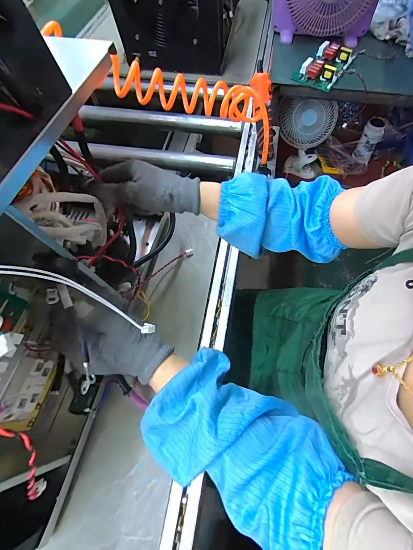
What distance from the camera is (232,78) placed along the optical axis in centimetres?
73.1

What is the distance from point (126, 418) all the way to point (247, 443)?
0.230 meters

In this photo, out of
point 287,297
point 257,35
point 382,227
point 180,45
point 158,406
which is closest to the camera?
point 382,227

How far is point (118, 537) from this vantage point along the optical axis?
422 mm

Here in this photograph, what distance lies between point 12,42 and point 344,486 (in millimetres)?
466

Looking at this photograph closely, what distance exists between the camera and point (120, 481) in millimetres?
445

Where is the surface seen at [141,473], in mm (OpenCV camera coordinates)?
(-81, 267, 442)

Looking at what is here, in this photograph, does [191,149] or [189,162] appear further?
[191,149]

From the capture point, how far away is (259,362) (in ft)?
2.023

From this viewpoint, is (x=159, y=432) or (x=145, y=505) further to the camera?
(x=145, y=505)

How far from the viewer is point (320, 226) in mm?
334

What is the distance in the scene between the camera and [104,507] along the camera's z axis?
1.427 feet

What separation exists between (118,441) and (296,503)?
0.292 m

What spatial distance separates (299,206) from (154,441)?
32.1 cm

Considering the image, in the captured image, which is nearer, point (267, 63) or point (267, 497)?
point (267, 497)

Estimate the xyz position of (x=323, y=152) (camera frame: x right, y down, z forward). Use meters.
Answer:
(0.480, -0.501, 0.967)

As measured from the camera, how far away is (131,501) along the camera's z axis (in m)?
0.433

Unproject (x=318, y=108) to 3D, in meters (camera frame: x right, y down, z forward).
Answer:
(0.374, -0.555, 0.774)

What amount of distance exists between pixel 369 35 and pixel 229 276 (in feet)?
2.960

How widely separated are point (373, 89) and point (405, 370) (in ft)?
2.560

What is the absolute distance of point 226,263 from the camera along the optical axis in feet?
1.777

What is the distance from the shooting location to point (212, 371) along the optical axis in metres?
0.353

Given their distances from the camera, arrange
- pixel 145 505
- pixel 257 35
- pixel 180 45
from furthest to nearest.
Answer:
pixel 257 35 > pixel 180 45 > pixel 145 505
